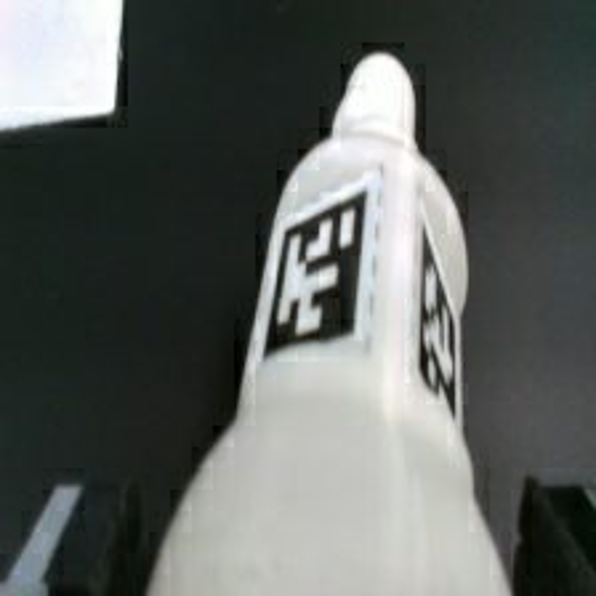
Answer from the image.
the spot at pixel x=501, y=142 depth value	14 centimetres
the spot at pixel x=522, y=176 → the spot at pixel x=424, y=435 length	10 centimetres
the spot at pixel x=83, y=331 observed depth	12 centimetres
